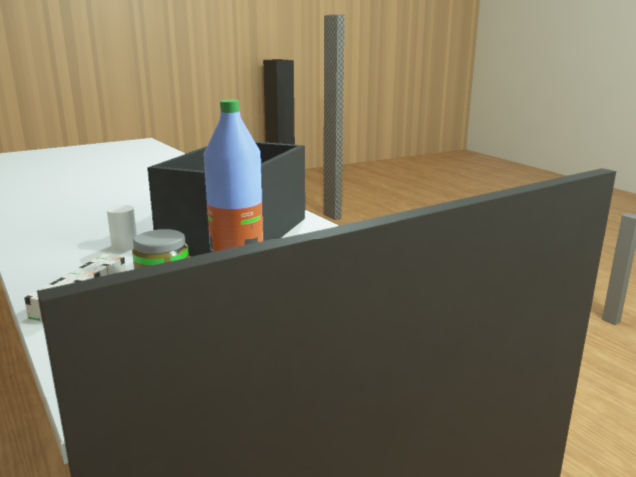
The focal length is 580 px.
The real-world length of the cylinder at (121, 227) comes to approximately 90 mm.
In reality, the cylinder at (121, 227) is 51 mm wide.
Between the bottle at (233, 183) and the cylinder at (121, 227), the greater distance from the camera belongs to the cylinder.
